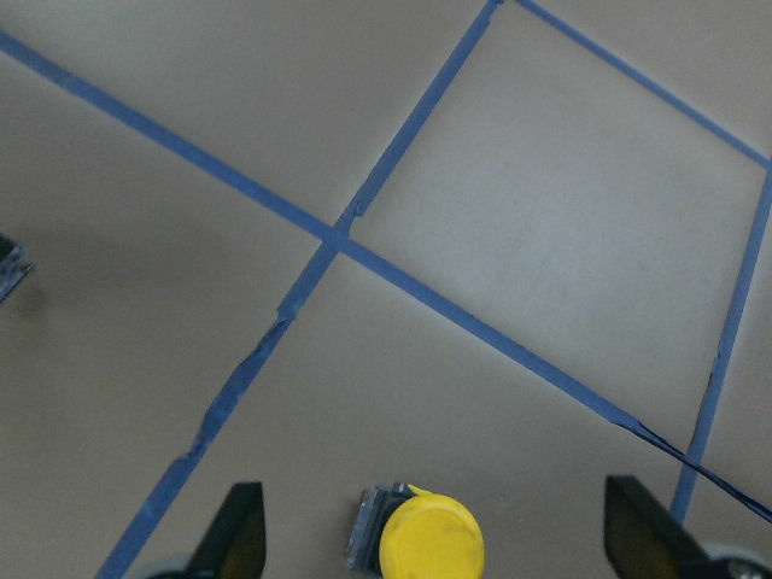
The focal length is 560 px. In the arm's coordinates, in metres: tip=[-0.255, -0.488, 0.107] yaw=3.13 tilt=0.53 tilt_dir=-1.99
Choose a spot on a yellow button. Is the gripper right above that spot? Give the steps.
Yellow button: at (432, 537)
Spot straight below the gripper: (365, 504)
Gap right in the picture ≈ 0.016 m
Gap up in the picture ≈ -0.013 m
Picture right, in the arm's axes = (cos(yaw), sin(yaw)) = (cos(3.13), sin(3.13)) = (-1.000, 0.012)
Picture up, in the arm's axes = (-sin(yaw), cos(yaw)) = (-0.012, -1.000)
Move = gap right × picture right + gap up × picture up = 0.016 × (-1.000, 0.012) + (-0.013) × (-0.012, -1.000) = (-0.016, 0.013) m
Target = tip + move = (-0.255, -0.488) + (-0.016, 0.013) = (-0.271, -0.475) m
Distance to move = √((-0.016)² + 0.013²) = 0.021 m
Lined up (within 0.02 m)? 0.021 ≥ 0.02, so no
